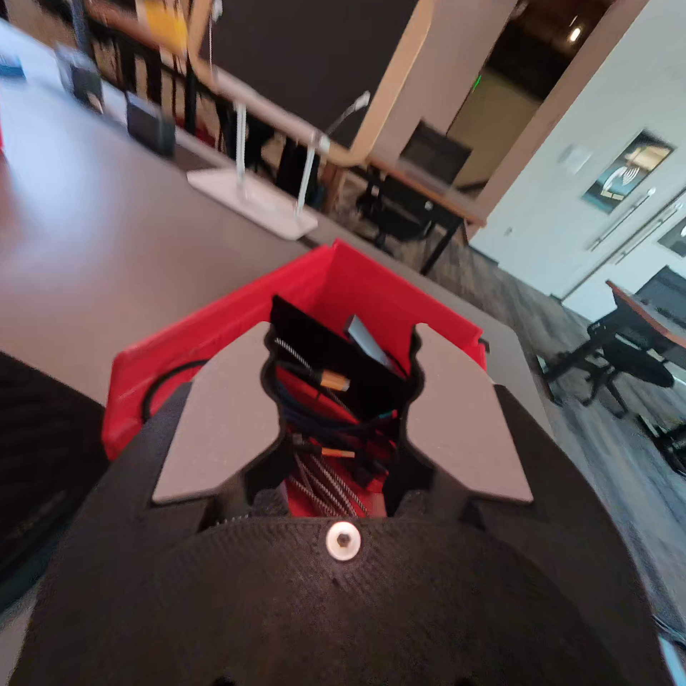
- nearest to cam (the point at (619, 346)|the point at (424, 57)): the point at (619, 346)
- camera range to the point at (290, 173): 2.09 metres
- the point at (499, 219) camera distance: 4.08 metres
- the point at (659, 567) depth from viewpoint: 1.34 metres
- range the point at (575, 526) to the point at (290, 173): 2.43 metres
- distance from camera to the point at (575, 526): 0.06 metres
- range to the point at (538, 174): 3.69 metres
